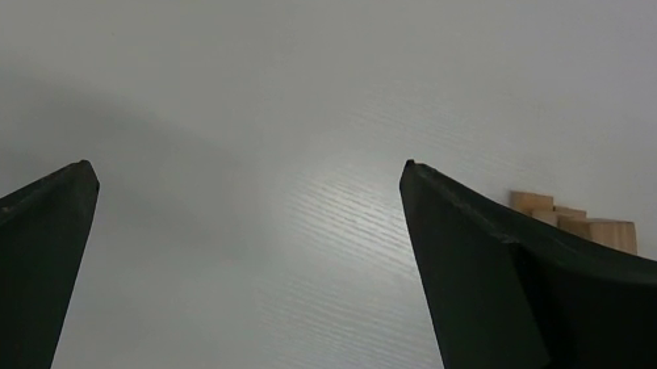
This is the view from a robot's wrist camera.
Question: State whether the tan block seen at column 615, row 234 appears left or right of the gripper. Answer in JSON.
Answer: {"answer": "right"}

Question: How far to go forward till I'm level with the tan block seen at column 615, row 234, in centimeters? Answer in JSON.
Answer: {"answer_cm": 5.7}

